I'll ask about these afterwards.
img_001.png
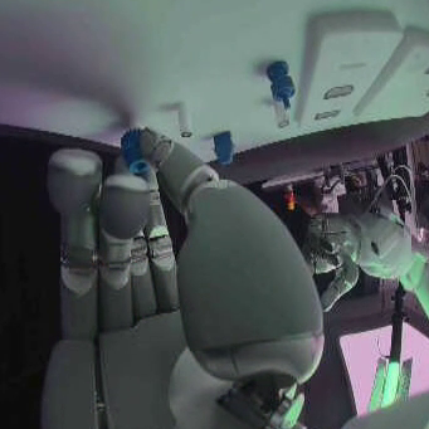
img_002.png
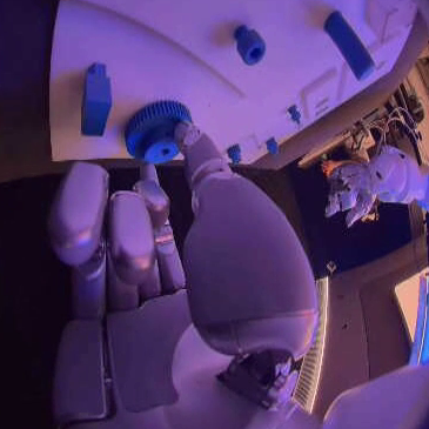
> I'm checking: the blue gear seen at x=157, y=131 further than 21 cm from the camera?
no
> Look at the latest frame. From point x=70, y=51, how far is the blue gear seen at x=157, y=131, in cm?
7.1
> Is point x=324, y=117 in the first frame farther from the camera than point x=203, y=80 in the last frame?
yes
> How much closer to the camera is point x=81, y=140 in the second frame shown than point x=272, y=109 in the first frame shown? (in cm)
4.8
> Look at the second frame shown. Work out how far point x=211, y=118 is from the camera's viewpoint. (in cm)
14.5
